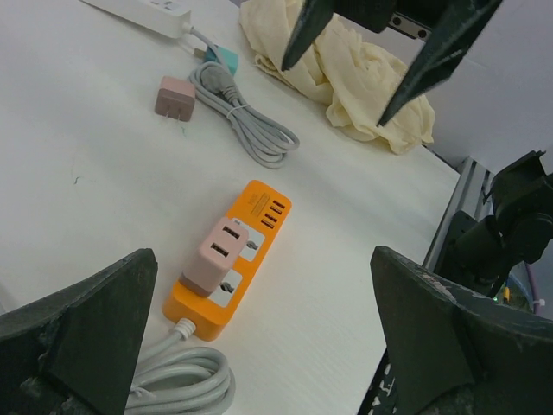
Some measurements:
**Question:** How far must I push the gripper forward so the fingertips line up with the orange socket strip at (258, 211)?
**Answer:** 13.9 cm

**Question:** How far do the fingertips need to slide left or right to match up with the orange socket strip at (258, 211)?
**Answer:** left by 0.6 cm

